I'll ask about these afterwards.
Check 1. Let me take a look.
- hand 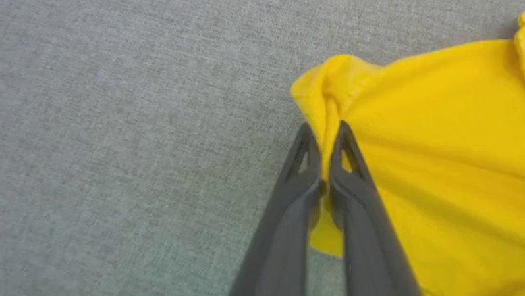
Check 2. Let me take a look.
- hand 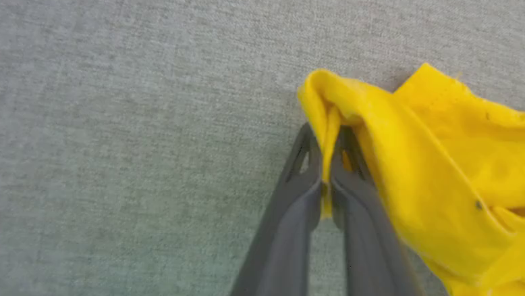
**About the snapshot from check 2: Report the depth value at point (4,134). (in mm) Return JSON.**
{"result_mm": 111}

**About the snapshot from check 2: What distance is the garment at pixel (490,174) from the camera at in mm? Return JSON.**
{"result_mm": 104}

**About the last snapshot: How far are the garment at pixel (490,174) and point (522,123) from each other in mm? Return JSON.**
{"result_mm": 31}

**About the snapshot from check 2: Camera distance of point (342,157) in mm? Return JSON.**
{"result_mm": 87}

